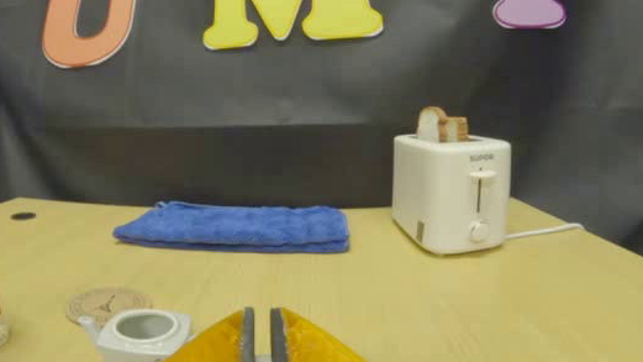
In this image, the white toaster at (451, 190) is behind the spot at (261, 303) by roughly 9 cm.
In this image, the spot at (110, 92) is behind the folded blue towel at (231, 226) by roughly 18 cm.
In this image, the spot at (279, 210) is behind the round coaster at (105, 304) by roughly 32 cm.
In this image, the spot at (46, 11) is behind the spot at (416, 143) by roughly 23 cm.
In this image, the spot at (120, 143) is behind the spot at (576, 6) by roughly 21 cm.
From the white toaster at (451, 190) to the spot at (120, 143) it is 68 cm.
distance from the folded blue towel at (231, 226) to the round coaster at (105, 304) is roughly 26 cm
